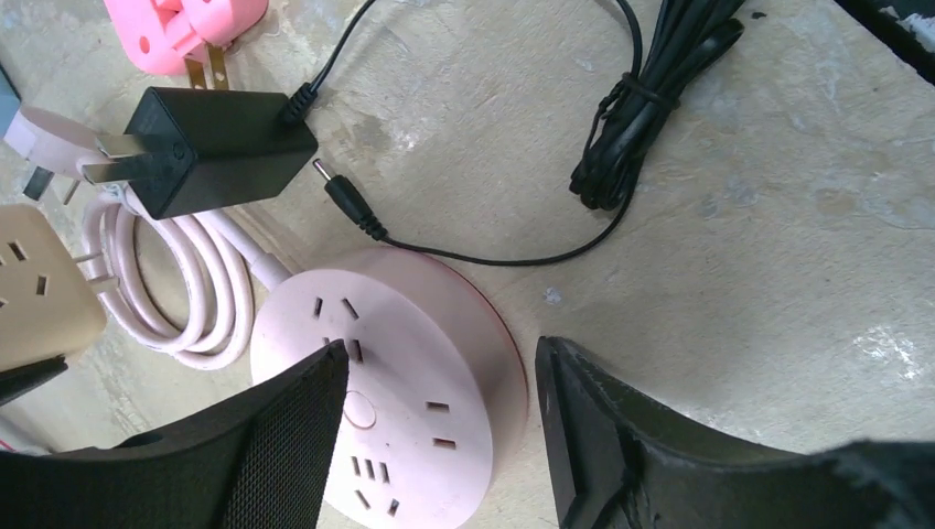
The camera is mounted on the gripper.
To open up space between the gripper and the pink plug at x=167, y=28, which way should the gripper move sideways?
right
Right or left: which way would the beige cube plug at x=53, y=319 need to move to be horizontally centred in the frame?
right
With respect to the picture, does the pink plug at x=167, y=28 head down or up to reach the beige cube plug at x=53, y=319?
down
